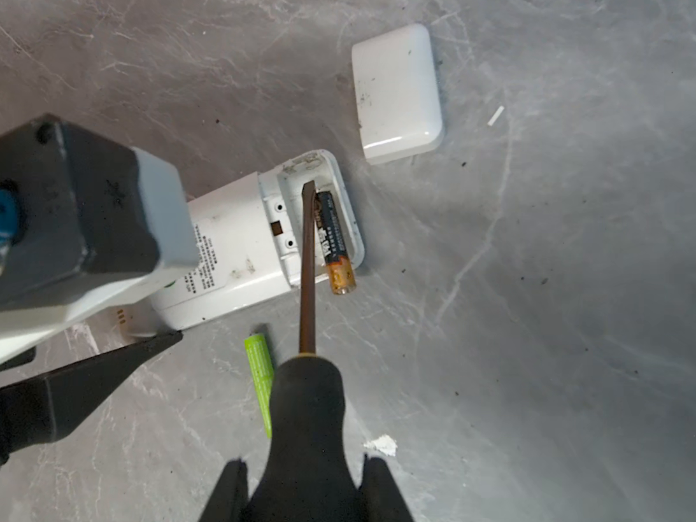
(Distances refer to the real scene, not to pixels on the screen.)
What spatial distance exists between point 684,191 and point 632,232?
20 millimetres

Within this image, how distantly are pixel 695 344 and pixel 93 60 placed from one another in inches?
13.55

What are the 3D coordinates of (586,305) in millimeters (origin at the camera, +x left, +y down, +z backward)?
(-85, 14, -166)

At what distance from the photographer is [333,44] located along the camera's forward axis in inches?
8.29

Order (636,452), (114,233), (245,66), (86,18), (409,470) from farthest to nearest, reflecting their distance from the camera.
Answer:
(86,18) > (245,66) > (409,470) > (636,452) > (114,233)

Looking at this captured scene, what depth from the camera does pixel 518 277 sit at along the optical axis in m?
0.175

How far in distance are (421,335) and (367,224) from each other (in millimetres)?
51

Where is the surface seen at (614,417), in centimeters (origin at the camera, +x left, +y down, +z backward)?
(-9.0, 5.0, -16.1)

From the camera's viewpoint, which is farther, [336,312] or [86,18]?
[86,18]

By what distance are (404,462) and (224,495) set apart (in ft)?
0.382

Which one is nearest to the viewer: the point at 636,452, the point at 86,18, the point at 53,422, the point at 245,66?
the point at 53,422

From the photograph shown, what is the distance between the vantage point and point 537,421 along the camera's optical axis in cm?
16.8

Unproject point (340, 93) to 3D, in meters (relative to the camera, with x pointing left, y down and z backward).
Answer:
(0.005, -0.077, -0.207)

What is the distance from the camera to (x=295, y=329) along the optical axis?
202mm

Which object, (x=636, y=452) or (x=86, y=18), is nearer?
(x=636, y=452)

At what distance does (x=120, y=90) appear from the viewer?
10.13 inches

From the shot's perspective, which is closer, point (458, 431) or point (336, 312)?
point (458, 431)

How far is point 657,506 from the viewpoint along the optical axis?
155 mm

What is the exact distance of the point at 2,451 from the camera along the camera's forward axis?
0.419ft

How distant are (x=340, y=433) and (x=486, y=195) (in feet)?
0.397

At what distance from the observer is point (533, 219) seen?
0.573ft

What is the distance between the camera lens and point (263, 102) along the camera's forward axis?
221 millimetres

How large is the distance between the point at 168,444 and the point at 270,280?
0.343 feet
